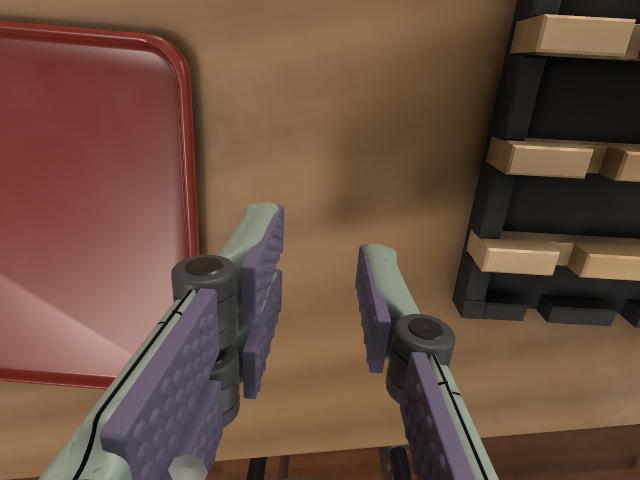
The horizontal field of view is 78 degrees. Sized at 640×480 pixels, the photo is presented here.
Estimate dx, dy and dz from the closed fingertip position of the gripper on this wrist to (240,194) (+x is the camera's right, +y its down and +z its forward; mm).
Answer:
(-40, -39, 67)

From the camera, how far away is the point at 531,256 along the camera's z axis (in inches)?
6.96

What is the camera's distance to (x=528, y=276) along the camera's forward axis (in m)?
0.208

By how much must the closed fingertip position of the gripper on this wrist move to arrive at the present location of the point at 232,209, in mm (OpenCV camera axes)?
(-45, -32, 71)

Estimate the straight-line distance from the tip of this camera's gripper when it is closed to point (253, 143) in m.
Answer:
0.090

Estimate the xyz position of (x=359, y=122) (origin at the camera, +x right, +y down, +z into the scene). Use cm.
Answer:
(1.9, -5.5, 18.3)

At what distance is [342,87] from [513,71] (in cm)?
7.1

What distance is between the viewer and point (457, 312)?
0.734 ft

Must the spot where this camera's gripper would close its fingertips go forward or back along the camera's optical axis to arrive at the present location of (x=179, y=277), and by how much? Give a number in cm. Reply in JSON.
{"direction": "back", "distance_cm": 4.5}

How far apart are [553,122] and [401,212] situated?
7.8 centimetres

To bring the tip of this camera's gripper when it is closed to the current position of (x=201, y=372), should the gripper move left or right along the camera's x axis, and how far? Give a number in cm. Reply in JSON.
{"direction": "left", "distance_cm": 2.4}

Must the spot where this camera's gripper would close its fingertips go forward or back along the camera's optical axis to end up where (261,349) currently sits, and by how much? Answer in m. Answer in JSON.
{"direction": "back", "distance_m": 0.018}

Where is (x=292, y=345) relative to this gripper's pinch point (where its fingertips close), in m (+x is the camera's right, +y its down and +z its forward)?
(-0.016, 0.048, 0.104)

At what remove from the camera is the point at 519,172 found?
0.162 meters

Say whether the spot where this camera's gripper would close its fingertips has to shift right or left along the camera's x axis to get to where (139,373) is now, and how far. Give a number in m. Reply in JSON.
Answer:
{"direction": "left", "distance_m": 0.028}

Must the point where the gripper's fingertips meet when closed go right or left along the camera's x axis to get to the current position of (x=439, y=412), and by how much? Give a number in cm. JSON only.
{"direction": "right", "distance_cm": 2.3}

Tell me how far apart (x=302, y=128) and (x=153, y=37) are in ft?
0.237

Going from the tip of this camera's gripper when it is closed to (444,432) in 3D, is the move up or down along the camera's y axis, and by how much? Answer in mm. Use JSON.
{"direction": "down", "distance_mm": 19}

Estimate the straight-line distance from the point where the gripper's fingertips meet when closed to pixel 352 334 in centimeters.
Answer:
11.0

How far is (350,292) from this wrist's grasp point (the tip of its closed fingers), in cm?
9.1
